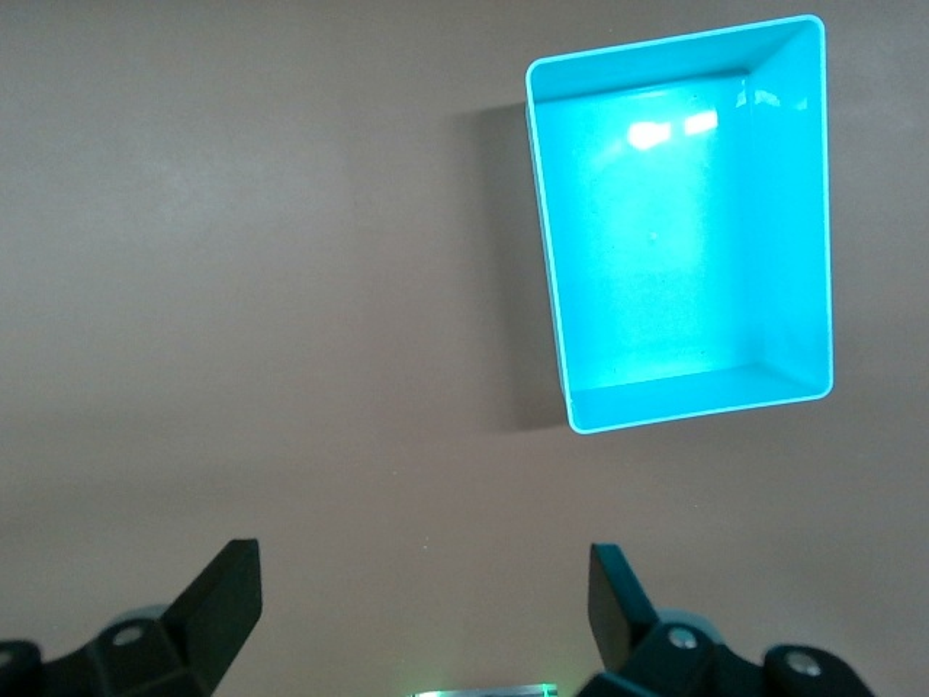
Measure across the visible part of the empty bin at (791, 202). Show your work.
Actual size: about 33.0 cm
Edges: (671, 38), (717, 413)
Size in pixels = sqrt((717 - 671)^2 + (413 - 38)^2) = 378 px
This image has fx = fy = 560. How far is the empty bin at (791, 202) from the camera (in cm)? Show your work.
Distance from the camera = focal length * actual size / size in pixels = 560 * 33.0 / 378 = 48.9 cm
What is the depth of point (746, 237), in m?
0.575
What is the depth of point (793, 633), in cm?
66.4
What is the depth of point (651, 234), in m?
0.574
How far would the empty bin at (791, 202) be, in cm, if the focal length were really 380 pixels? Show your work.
Distance from the camera = focal length * actual size / size in pixels = 380 * 33.0 / 378 = 33.2 cm
